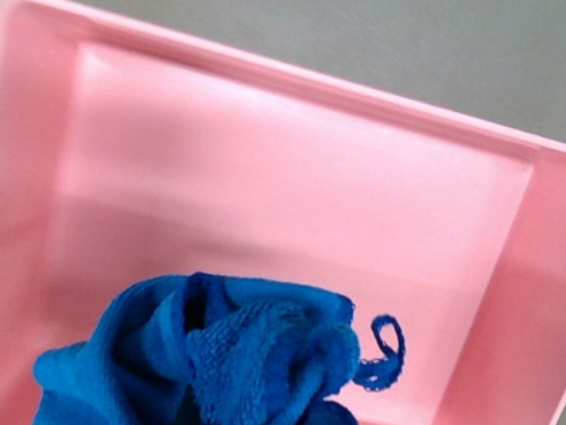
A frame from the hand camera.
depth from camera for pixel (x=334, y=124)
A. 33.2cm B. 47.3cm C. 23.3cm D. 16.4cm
A.
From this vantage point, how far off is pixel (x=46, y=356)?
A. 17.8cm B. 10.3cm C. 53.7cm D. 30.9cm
A.
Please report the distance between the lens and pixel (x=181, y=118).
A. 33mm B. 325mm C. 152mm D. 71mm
B.
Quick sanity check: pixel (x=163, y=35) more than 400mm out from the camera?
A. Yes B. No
B.
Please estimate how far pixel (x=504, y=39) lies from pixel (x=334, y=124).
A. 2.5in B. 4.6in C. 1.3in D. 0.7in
B.
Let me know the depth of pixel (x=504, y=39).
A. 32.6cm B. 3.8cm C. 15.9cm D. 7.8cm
A.
